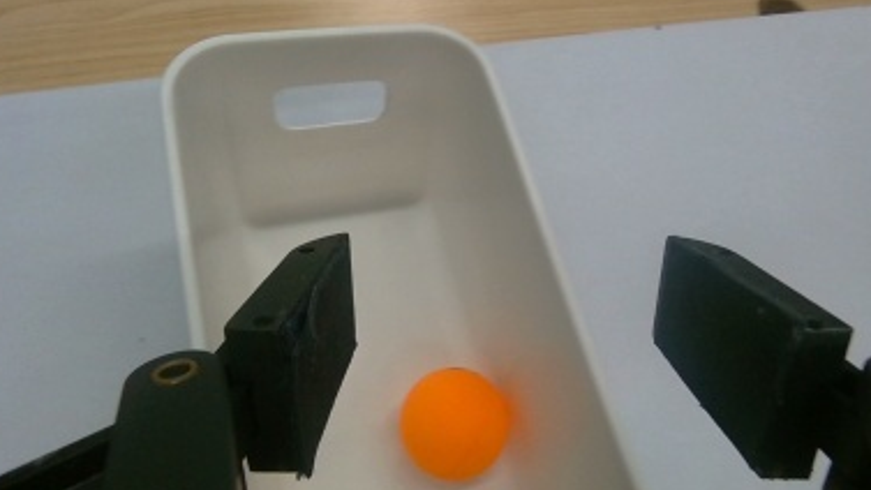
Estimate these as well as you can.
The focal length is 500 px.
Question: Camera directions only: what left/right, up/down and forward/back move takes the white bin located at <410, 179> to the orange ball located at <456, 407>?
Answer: Right: 21 mm, down: 95 mm, back: 33 mm.

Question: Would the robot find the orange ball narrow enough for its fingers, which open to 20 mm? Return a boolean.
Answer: False

